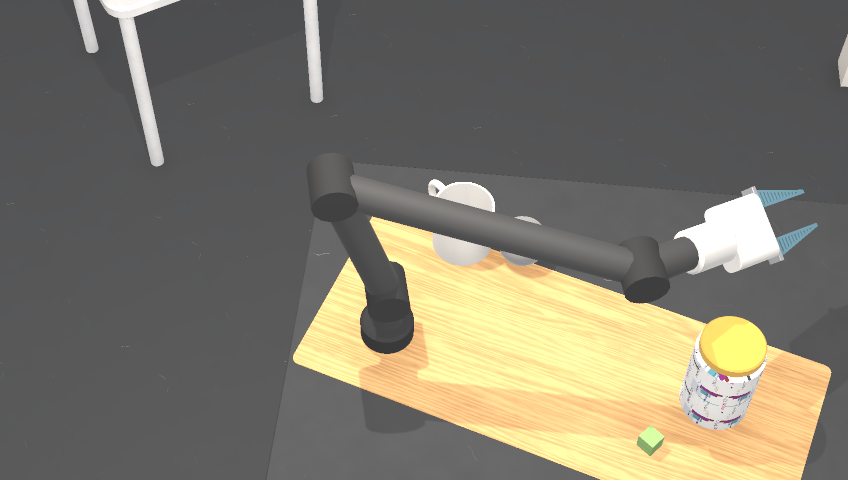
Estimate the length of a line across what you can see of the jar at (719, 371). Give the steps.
Real size ~ 8.3 cm
Edge pixels: (689, 361), (757, 384)
Size in the image = sqrt((757 - 689)**2 + (384 - 361)**2) = 72 px
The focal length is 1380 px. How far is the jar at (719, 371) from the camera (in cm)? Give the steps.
Depth = focal length * real size / size in the image = 1380 * 8.3 / 72 = 159.1 cm
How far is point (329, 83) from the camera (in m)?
3.076
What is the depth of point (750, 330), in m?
1.636
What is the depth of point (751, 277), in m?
1.854
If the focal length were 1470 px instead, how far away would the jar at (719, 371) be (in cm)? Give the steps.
Depth = focal length * real size / size in the image = 1470 * 8.3 / 72 = 169.5 cm
